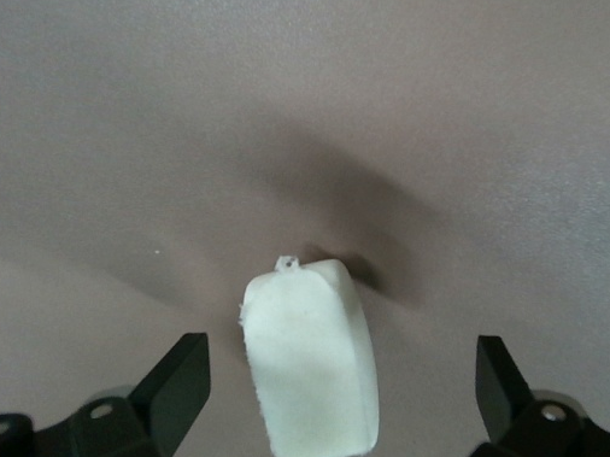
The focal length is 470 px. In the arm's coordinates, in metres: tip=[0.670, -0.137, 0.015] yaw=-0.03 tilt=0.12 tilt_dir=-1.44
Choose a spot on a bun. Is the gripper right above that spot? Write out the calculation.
Bun: pixel (314, 361)
Where the gripper would land: (342, 363)
Offset right in the picture ≈ -0.007 m
Offset up in the picture ≈ 0.013 m
Picture right, in the arm's axes = (cos(yaw), sin(yaw)) = (cos(-0.03), sin(-0.03)) = (1.000, -0.030)
Picture up, in the arm's axes = (-sin(yaw), cos(yaw)) = (0.030, 1.000)
Move = offset right × picture right + offset up × picture up = -0.007 × (1.000, -0.030) + 0.013 × (0.030, 1.000) = (-0.007, 0.013) m
Target = tip + move = (0.670, -0.137) + (-0.007, 0.013) = (0.663, -0.124) m
Distance to move = √((-0.007)² + 0.013²) = 0.015 m
Lined up (within 0.02 m)? 0.015 < 0.02, so yes
